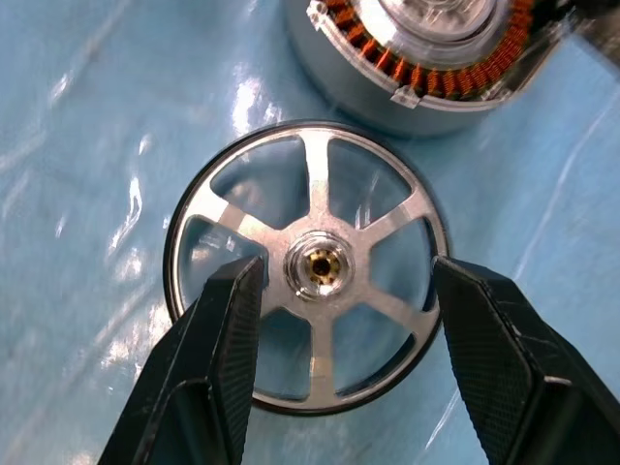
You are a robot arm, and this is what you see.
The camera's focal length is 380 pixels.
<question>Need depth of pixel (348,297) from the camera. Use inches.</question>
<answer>4.2</answer>
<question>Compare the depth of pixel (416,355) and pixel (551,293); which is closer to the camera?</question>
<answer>pixel (416,355)</answer>
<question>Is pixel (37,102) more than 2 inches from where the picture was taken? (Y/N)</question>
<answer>Y</answer>
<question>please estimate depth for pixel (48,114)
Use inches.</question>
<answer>4.9</answer>
